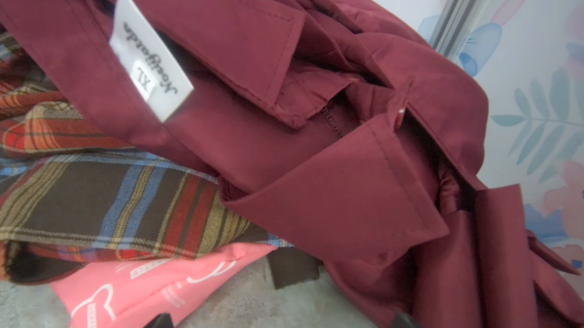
### Please determine whether the coral-pink printed thin cloth at (136, 299) exceeds 5.5 in in straight-line distance from the gripper's fingertips. Return a boolean.
false

### Horizontally, is the brown plaid shirt at (93, 202) to the left or right of the gripper in the frame?
left

### Based on this camera view, which vertical direction (down or up) increases the gripper's clearance from the brown plaid shirt at (93, 202)?
down

